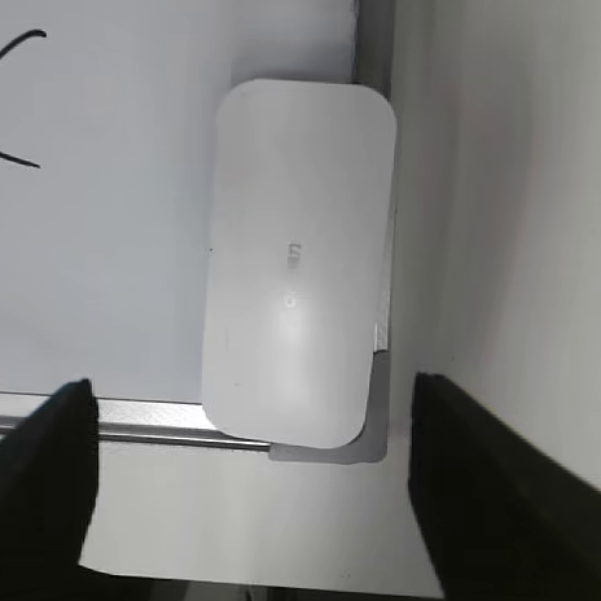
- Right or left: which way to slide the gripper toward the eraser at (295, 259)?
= right
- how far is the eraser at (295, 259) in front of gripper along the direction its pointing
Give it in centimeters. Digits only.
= 11.7
